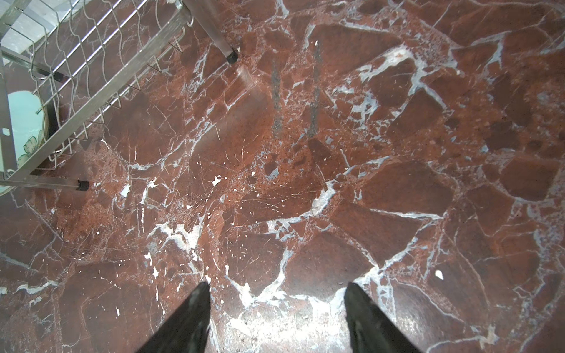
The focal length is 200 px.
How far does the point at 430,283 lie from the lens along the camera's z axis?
6.83 inches

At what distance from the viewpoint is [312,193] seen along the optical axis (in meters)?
0.214

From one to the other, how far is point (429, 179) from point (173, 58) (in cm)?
36.0

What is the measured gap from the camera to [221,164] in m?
0.253

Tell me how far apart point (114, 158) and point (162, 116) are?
0.352ft

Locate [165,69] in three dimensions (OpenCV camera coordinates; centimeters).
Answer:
(-16.7, -15.5, 30.2)

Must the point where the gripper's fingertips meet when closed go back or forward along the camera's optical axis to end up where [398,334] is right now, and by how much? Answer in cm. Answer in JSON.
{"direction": "back", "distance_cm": 3.1}

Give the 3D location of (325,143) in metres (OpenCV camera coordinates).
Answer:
(0.055, -0.035, 0.216)

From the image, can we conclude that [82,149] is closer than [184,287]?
No

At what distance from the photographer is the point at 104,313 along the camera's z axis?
0.285 metres

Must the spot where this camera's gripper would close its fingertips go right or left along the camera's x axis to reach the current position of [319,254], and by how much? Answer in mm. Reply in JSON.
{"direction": "right", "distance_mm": 46}

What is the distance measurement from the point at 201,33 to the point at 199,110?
110 mm

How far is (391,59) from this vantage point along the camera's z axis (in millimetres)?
205

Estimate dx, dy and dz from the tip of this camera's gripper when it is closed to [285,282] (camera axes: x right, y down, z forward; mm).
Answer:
(12, 54, 118)

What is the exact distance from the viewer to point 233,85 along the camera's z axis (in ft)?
0.856

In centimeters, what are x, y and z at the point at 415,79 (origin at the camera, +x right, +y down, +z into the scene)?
(13.9, -9.1, 19.6)

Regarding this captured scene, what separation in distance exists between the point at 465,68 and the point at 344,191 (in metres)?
0.151

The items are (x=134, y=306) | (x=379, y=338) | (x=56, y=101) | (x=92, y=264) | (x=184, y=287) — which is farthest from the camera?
(x=56, y=101)

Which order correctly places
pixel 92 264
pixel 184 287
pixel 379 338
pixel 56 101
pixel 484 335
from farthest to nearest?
1. pixel 56 101
2. pixel 92 264
3. pixel 184 287
4. pixel 484 335
5. pixel 379 338

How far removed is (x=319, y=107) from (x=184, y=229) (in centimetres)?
21.8

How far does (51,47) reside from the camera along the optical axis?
41.1 centimetres

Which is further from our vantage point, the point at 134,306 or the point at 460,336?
the point at 134,306

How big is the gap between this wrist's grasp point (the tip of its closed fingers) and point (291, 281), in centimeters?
12.8

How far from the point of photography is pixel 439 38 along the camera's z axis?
0.193m

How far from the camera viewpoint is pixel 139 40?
32.9 cm

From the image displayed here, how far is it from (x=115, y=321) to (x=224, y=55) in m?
0.369

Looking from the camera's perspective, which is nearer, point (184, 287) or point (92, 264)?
point (184, 287)
